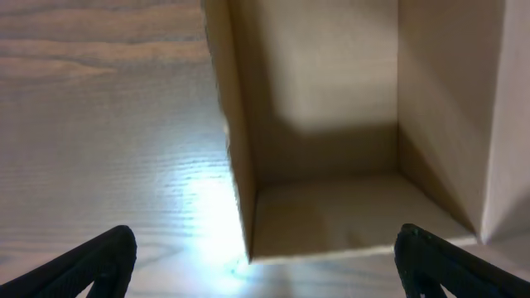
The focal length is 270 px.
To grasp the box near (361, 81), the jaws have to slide right.
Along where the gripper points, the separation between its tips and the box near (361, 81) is 6.1 inches.
